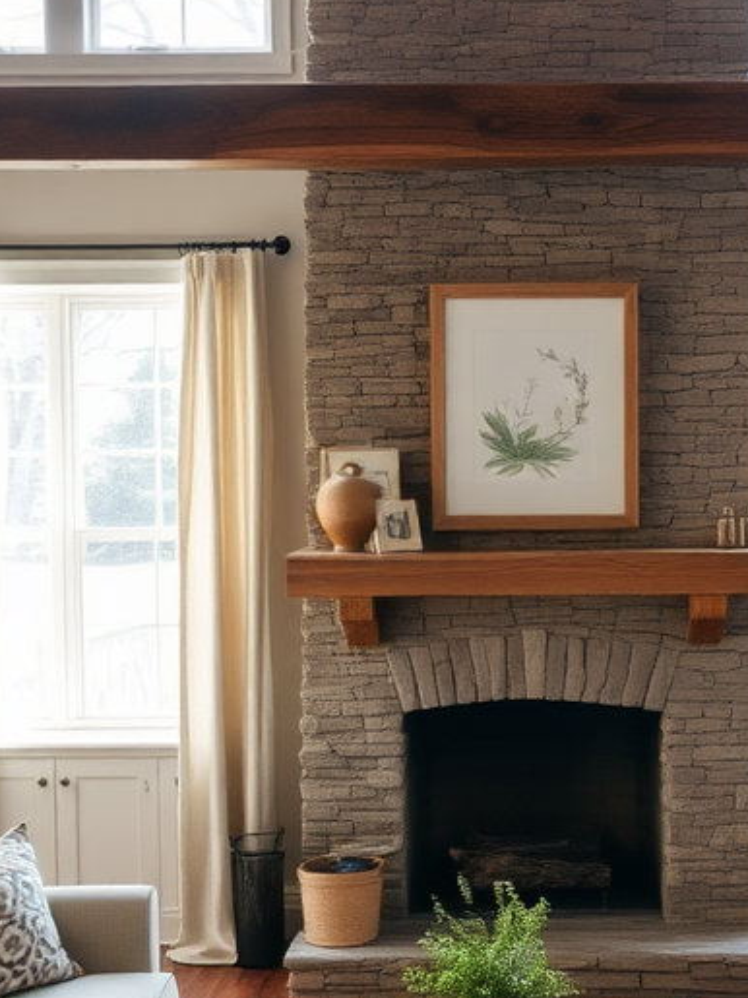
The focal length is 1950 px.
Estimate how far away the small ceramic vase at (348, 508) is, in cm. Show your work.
Edge pixels: (349, 464), (349, 551)
Physical span: about 28.3 cm
Apparent span = 551 - 464 = 87 px
Depth = focal length * physical span / apparent span = 1950 * 28.3 / 87 = 634.3 cm
